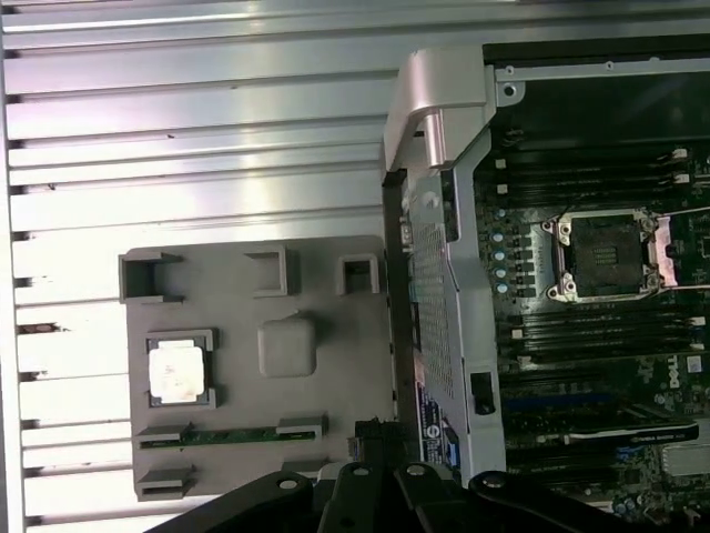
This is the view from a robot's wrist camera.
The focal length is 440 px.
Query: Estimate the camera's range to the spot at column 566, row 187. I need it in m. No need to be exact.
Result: About 0.36 metres
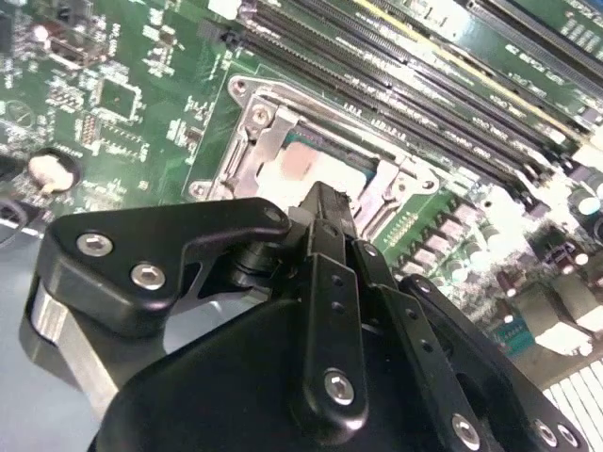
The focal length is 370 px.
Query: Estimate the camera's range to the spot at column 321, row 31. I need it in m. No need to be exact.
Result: About 0.14 metres
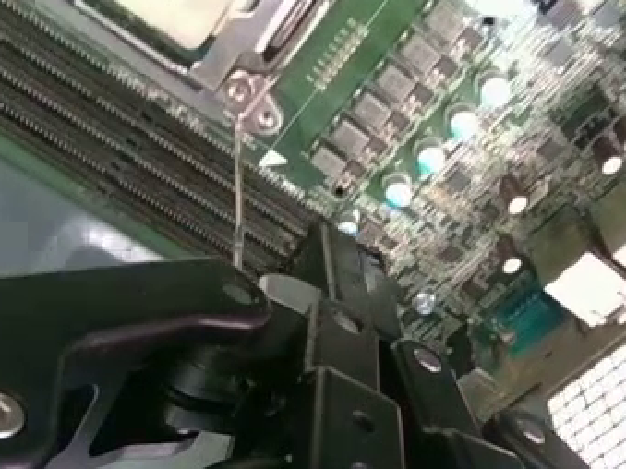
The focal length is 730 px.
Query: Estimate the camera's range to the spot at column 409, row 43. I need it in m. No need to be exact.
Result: About 0.21 metres
